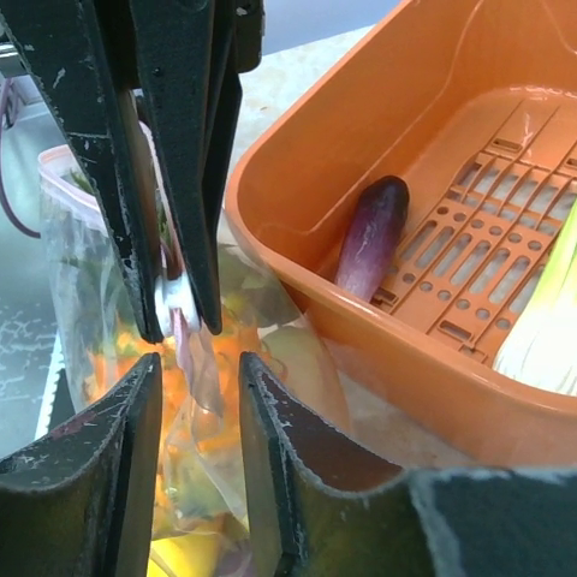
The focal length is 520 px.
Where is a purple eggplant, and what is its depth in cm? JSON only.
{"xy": [381, 209], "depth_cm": 42.5}
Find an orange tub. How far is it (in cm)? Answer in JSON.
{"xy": [452, 107], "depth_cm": 49.8}
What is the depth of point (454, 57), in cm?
46.6
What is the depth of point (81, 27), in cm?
9.6
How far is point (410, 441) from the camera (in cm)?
37.2
